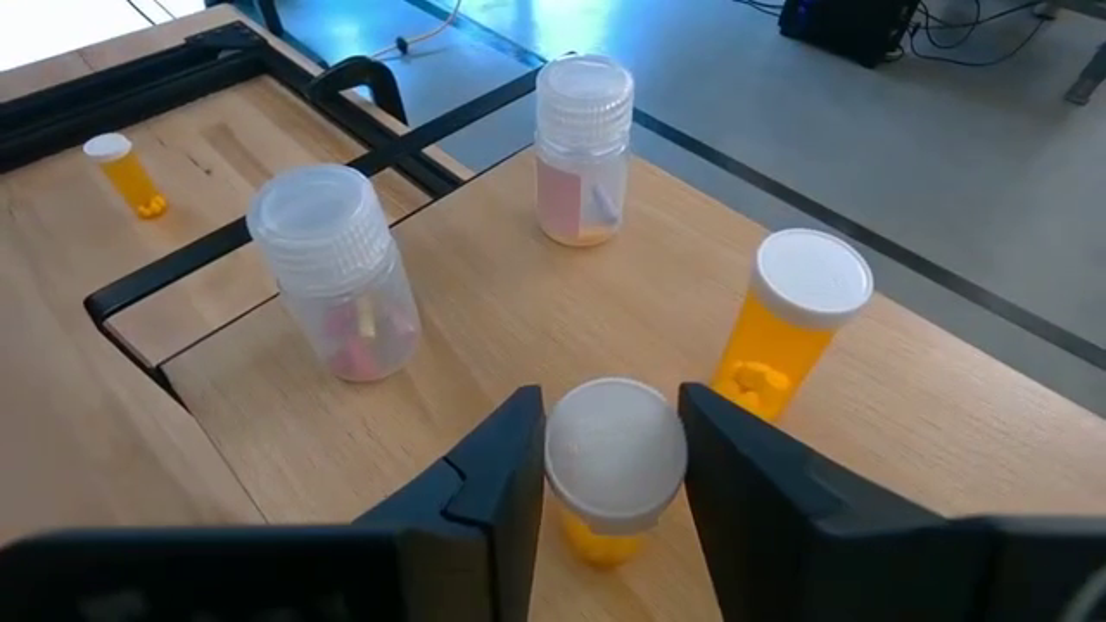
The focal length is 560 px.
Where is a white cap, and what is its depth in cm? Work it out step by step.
Pixel: (616, 443)
Edges: (616, 379), (616, 533)
Size in pixels = 533 - 379 = 154 px
Physical size ≈ 2.6 cm
Distance = focal length · physical size / size in pixels = 560 · 2.6 / 154 = 9.5 cm
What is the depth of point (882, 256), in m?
1.614
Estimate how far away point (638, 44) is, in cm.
236.0
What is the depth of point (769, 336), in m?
0.140
